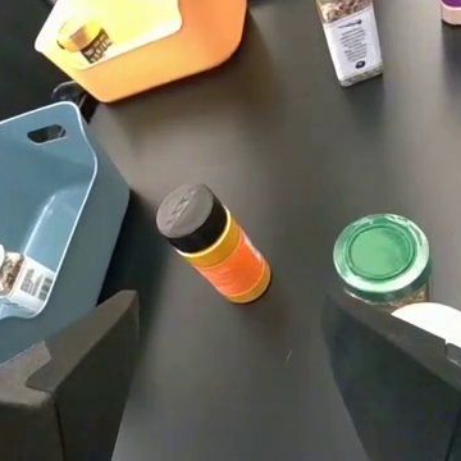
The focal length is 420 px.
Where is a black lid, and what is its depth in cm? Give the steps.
Position in the image: (191, 218)
Endpoints: (169, 193), (214, 243)
Size in pixels = √((214 - 169)² + (243 - 193)²) = 67 px
True size ≈ 4.7 cm
Distance from the camera = focal length · true size / size in pixels = 420 · 4.7 / 67 = 29.5 cm
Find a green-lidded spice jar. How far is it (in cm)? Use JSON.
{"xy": [382, 258], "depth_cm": 20.2}
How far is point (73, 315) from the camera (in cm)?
38.6
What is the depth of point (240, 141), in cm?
45.4
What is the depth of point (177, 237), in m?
0.271
